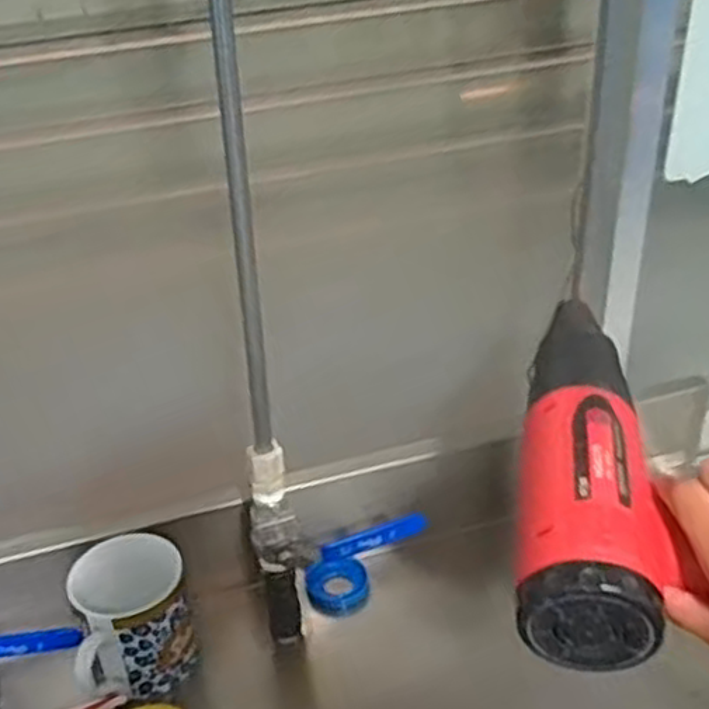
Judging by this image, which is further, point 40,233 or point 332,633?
point 40,233

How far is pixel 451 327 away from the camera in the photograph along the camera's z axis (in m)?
0.951

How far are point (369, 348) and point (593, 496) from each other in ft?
1.682

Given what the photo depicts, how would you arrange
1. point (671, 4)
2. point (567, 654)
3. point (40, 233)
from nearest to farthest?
point (567, 654) → point (671, 4) → point (40, 233)

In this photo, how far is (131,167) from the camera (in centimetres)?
92.0

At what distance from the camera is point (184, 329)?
974 millimetres

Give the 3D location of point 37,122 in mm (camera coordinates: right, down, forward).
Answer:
(-309, -226, 872)

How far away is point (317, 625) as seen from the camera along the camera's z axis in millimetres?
798

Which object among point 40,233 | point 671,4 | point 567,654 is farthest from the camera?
point 40,233

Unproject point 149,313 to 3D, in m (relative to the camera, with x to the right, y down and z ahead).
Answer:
(-0.219, -0.044, 0.963)

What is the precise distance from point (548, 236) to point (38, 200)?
1.669 feet

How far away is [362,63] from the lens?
38.80 inches

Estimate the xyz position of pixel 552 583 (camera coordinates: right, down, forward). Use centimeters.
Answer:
(9.5, 11.0, 44.6)

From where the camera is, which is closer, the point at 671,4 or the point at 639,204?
the point at 671,4

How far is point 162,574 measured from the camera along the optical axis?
0.730 m

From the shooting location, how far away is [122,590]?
0.717m

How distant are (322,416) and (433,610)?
0.264m

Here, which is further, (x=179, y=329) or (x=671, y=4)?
(x=179, y=329)

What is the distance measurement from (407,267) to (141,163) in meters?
0.298

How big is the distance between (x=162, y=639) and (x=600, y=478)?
0.388 meters

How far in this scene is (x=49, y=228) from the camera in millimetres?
911

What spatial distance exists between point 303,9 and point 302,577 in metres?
0.558

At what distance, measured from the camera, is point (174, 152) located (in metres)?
0.924
